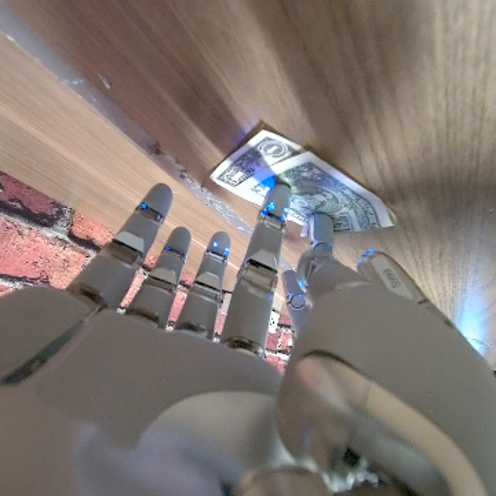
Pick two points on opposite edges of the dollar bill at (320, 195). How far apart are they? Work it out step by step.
Physical size: about 7.3 cm
Endpoints: (263, 168), (385, 226)
Size in the image = sqrt((385 - 263)^2 + (226 - 168)^2) = 135 px
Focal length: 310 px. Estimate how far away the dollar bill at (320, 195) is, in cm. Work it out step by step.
Depth = focal length * physical size / size in the image = 310 * 7.3 / 135 = 16.8 cm
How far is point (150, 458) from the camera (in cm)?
5.0
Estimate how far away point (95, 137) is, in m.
0.185
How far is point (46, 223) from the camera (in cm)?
37.1
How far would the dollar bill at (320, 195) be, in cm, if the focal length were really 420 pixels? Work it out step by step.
Depth = focal length * physical size / size in the image = 420 * 7.3 / 135 = 22.7 cm
